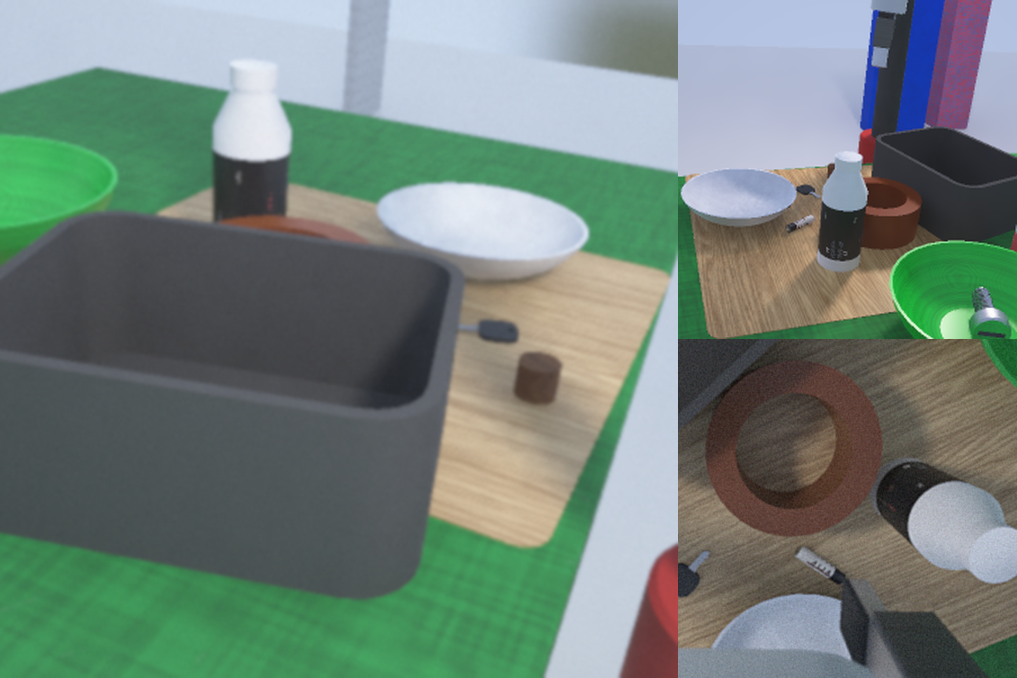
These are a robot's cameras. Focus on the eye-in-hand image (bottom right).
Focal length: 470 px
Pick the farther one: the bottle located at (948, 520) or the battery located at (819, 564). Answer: the battery
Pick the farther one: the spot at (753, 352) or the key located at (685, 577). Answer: the key located at (685, 577)
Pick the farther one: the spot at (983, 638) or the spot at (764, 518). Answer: the spot at (983, 638)
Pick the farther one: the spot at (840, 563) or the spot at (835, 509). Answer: the spot at (840, 563)
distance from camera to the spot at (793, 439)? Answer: approx. 35.4 cm
